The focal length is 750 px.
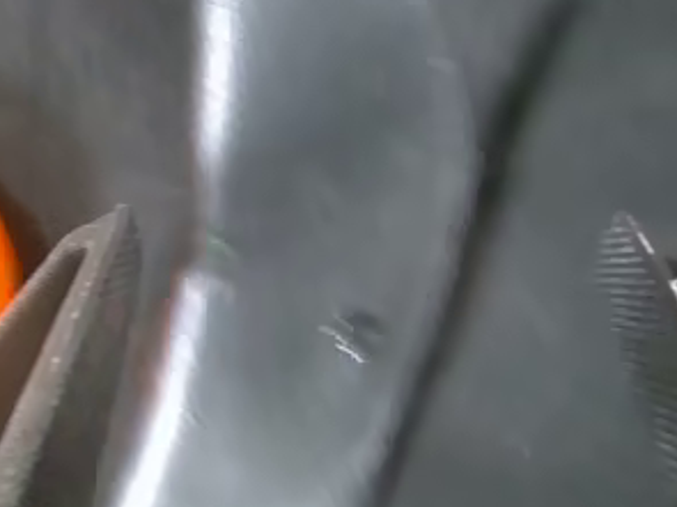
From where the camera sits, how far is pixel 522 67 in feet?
0.500

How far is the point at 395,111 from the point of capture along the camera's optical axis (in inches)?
6.24

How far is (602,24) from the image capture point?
14.7 cm

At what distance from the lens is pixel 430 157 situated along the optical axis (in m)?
0.161

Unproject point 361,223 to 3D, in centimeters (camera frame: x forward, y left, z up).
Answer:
(17.0, -0.5, 0.7)

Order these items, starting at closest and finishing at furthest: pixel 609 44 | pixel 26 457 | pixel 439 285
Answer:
pixel 26 457 < pixel 609 44 < pixel 439 285

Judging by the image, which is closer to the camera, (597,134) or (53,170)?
(597,134)

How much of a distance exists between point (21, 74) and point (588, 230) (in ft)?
0.444

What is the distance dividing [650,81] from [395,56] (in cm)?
5.0

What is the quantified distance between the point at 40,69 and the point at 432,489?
143 millimetres

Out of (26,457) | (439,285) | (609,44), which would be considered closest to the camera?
(26,457)

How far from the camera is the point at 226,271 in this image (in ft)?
0.588

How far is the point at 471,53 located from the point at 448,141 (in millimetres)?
18

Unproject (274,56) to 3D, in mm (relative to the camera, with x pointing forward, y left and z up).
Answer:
(157, 14, 41)

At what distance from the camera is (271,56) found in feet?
0.516

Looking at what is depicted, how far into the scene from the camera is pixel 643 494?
181 mm

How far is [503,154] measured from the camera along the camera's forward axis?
15.9 cm

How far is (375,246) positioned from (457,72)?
4.3 cm

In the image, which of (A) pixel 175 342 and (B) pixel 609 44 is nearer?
(B) pixel 609 44

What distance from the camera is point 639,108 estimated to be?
151 mm

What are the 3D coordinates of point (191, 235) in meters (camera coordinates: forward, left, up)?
(0.180, 0.036, 0.004)

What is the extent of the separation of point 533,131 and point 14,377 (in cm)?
11.2

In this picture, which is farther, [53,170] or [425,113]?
[53,170]
